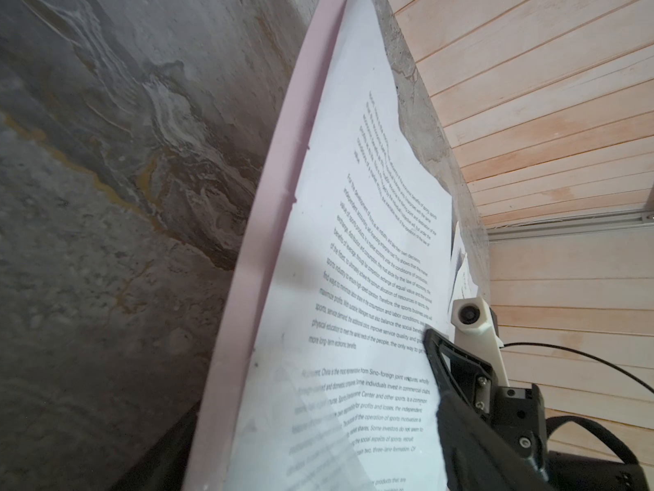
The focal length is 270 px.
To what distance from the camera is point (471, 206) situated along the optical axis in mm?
650

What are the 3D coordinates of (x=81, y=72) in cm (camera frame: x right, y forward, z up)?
(-8.6, 9.8, 5.7)

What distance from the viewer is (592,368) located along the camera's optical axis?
0.669 metres

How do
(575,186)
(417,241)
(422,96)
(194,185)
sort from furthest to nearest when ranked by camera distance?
(575,186) > (422,96) > (417,241) > (194,185)

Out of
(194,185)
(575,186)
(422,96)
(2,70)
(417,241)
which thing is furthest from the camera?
(575,186)

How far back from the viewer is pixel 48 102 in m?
0.091

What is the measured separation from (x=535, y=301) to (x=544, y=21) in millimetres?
663

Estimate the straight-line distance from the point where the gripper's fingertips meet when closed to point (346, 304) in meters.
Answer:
0.062

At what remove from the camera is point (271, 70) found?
6.73 inches

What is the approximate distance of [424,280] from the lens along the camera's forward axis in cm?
23.3

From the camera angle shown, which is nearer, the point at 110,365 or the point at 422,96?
the point at 110,365

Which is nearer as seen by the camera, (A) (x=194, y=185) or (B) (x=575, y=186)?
(A) (x=194, y=185)

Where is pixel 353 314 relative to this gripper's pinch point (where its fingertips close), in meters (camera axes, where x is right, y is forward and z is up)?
(0.016, 0.061, 0.017)

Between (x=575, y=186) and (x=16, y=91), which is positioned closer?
(x=16, y=91)

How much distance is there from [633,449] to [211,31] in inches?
39.46

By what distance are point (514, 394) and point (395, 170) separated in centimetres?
19.3

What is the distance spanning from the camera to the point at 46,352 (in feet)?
0.277

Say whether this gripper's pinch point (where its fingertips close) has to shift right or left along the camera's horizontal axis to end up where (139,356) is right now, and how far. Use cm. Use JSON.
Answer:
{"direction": "left", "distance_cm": 7.1}

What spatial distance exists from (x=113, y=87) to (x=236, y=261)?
80 millimetres

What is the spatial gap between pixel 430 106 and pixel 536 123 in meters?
0.231

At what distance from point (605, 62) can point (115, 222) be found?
0.622 metres

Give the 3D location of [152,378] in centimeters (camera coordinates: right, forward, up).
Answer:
(-6.8, 10.6, -4.9)

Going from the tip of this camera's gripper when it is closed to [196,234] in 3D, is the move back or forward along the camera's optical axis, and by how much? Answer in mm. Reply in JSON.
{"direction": "forward", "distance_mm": 32}

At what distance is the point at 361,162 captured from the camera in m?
0.157

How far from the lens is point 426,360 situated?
0.723ft

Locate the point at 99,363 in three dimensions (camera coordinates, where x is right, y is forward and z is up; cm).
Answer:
(-7.9, 9.4, -3.8)

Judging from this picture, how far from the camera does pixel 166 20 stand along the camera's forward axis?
0.406 ft
